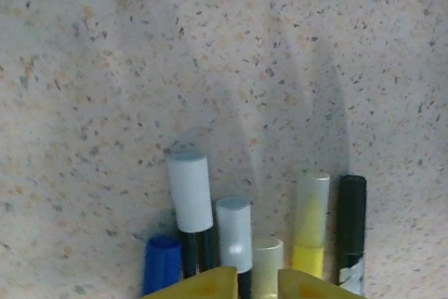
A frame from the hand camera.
Report the longest visible dimension of the pale stubby cap at (188, 170). (in metres) -> 0.034
How long is the black cap at (352, 196), measured along its longest visible side in metres? -> 0.039
How wide is the black cap at (352, 196), for grasping purposes in metres? -> 0.014
